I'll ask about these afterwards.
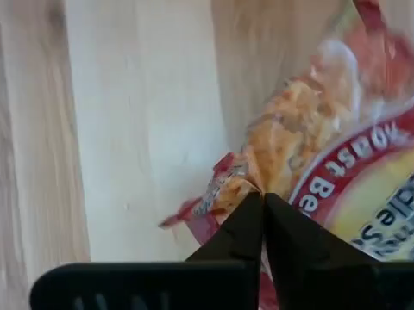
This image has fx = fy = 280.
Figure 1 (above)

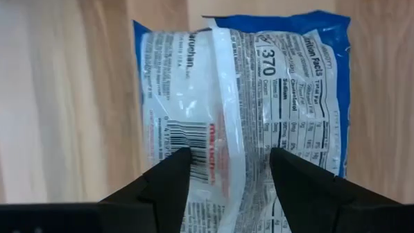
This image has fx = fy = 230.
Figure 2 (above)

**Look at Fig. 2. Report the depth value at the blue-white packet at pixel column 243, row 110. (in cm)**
10.3cm.

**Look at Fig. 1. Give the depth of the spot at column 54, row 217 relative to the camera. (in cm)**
19.0cm.

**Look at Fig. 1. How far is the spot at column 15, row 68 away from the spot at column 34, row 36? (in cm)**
2.5cm.

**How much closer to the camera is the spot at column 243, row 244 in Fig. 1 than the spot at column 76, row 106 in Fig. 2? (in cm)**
12.2cm.

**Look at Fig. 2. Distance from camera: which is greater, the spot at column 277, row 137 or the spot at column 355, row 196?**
The spot at column 277, row 137.

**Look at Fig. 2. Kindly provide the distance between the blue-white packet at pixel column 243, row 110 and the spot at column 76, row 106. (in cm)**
15.0cm.

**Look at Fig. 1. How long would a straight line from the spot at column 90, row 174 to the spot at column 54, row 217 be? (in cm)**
3.7cm.

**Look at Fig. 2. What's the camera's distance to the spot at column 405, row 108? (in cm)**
14.2cm.

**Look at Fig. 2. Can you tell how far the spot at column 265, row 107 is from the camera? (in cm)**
10.5cm.

